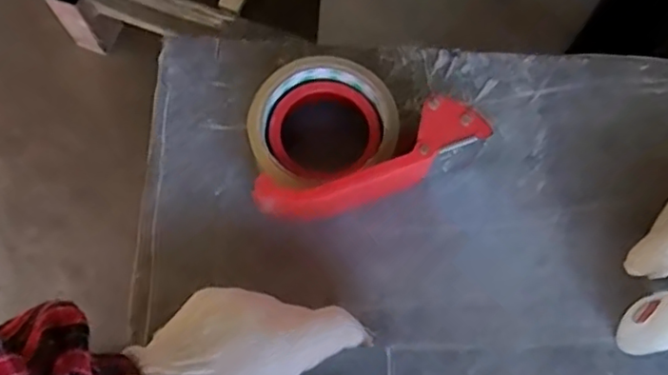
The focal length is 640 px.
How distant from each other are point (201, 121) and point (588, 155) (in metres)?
0.268

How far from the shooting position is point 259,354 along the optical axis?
34.0 cm

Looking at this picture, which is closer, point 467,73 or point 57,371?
point 57,371

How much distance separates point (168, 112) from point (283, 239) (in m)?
0.120

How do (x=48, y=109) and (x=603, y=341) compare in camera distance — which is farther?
(x=48, y=109)

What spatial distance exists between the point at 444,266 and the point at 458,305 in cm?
2.7

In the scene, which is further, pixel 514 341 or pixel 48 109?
pixel 48 109

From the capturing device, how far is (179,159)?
436 millimetres

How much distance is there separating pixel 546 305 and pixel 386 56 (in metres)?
0.202

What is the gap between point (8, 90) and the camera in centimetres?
109.6

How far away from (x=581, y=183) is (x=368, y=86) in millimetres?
160

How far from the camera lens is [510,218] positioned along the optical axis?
0.427 m

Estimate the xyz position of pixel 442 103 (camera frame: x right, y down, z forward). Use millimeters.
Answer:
(66, -51, 390)

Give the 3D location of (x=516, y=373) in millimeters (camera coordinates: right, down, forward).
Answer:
(114, 116, 400)

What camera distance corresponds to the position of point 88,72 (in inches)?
43.62

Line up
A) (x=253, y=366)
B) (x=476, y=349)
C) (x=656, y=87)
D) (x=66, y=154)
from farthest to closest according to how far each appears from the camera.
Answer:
(x=66, y=154), (x=656, y=87), (x=476, y=349), (x=253, y=366)

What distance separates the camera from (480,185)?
1.418 feet

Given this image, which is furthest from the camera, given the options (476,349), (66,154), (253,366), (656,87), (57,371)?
(66,154)

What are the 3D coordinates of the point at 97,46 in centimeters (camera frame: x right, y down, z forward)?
(-40.3, -24.1, 109.2)

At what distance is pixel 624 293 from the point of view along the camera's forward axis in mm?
412

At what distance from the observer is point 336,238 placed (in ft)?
1.368

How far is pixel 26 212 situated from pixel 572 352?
87.9cm

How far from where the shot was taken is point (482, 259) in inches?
16.46
